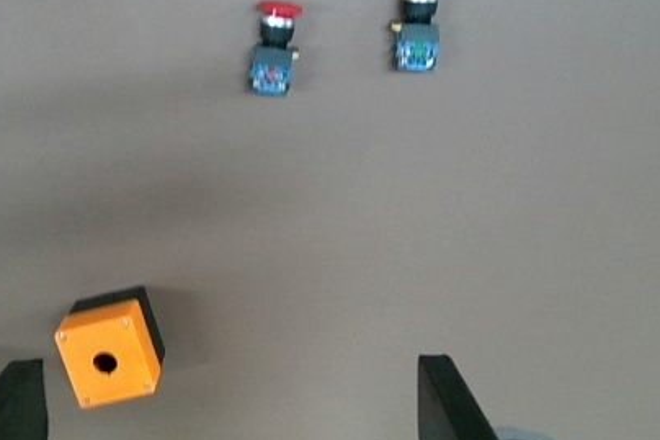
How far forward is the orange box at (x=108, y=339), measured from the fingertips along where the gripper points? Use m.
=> 0.376 meters.
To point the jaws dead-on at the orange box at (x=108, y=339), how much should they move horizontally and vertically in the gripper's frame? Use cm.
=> Left 13.1 centimeters; down 16.2 centimeters.
